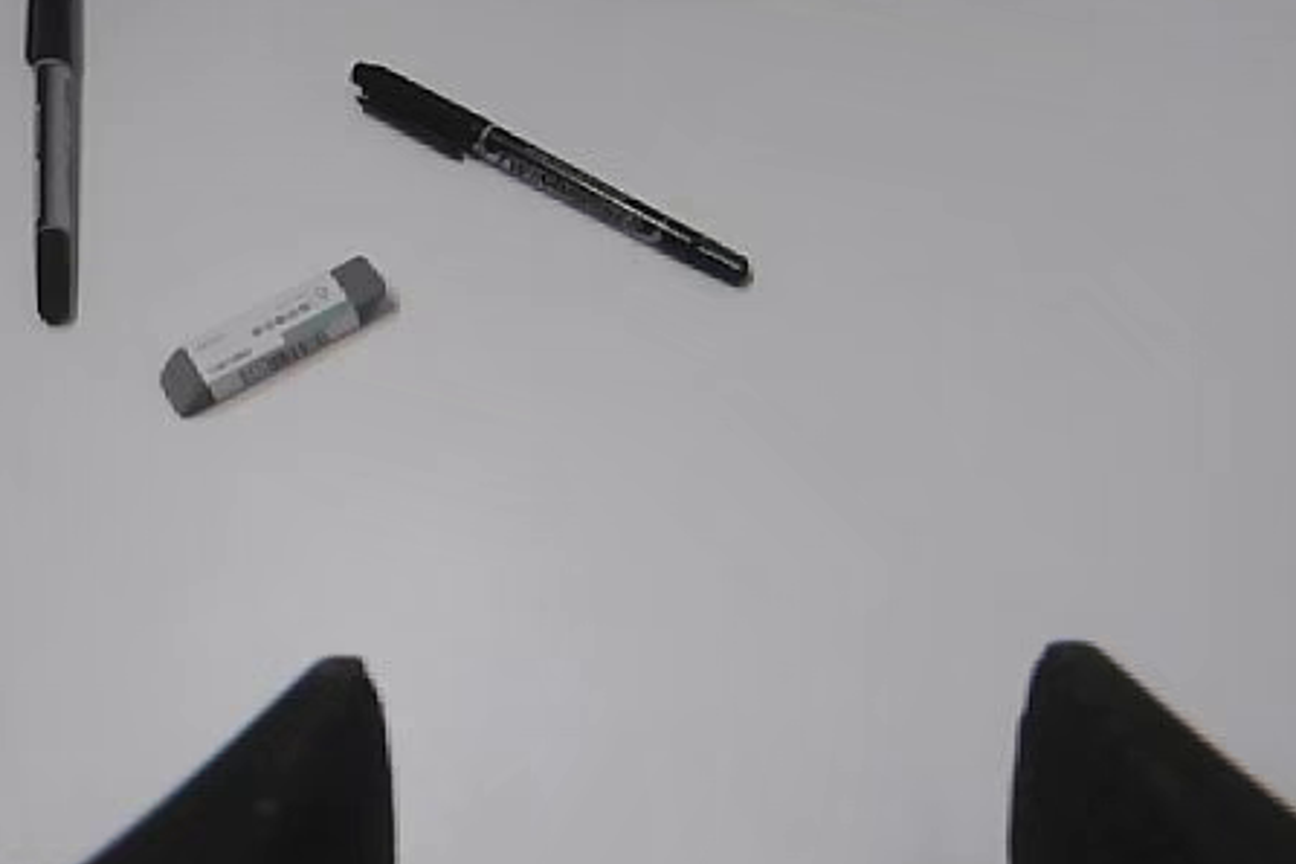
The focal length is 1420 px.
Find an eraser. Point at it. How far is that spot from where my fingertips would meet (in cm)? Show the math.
Where the fingertips would meet: pixel (708, 762), depth ≈ 12.1 cm
Eraser: pixel (276, 334), depth ≈ 38.6 cm
Forward = object depth - fingertip depth = 38.6 - 12.1 = 26.5 cm
Right of the fingertips ≈ -11.9 cm
Down from the fingertips ≈ -6.0 cm
Distance = sqrt(forward^2 + right^2 + down^2) = sqrt(26.5^2 + (-11.9)^2 + (-6.0)^2) = 29.7 cm
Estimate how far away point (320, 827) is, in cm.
10.0
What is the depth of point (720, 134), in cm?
43.2
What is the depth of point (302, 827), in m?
0.096
